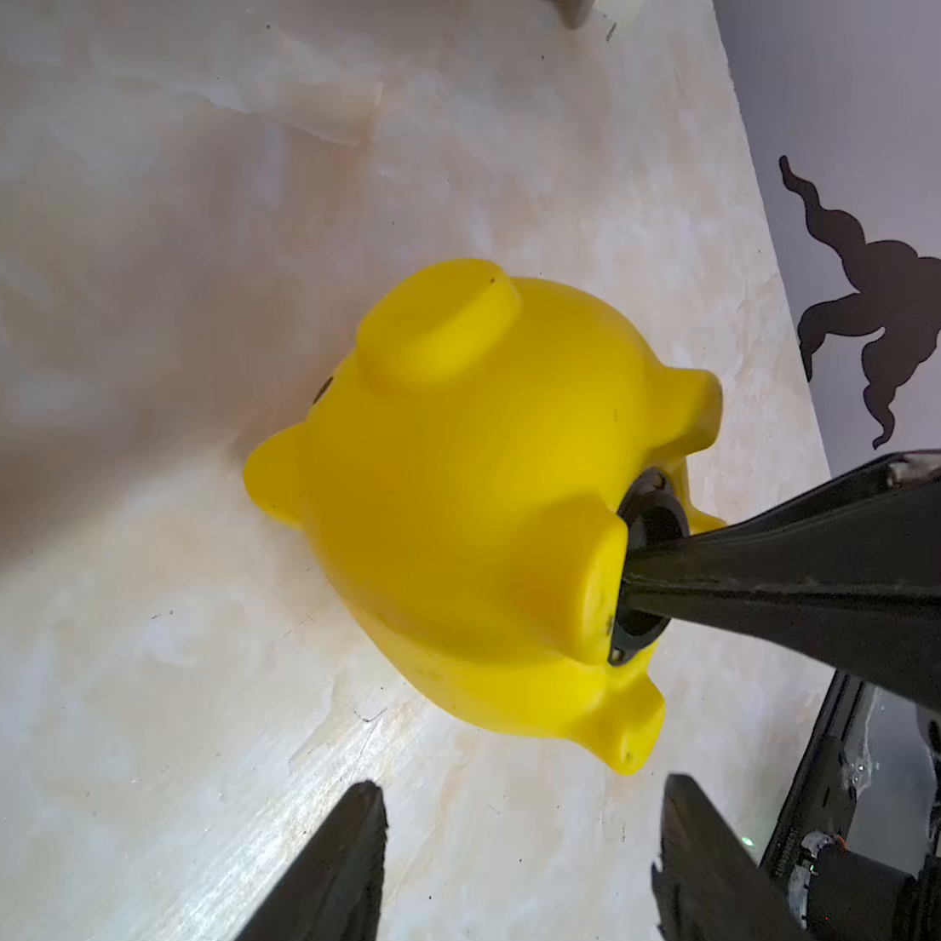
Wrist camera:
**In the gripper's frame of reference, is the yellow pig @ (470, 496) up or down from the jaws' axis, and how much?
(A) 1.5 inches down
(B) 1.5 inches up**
B

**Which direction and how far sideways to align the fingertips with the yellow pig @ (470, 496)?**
0.4 inches to the left

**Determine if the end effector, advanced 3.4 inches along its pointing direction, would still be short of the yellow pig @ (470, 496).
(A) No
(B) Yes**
A

